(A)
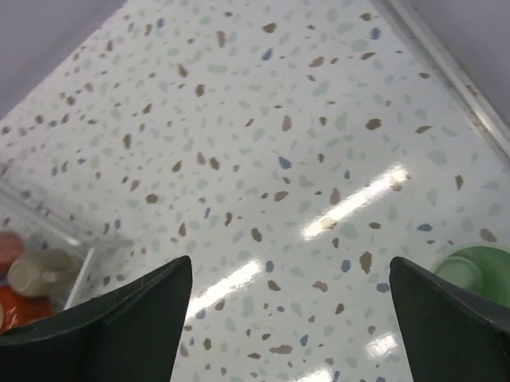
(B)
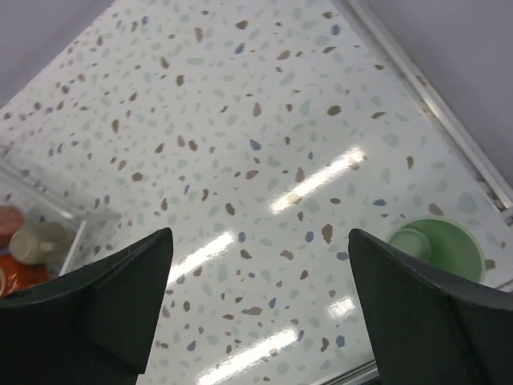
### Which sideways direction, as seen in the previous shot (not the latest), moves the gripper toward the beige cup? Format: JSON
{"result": "left"}

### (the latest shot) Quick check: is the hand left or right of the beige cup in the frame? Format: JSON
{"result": "right"}

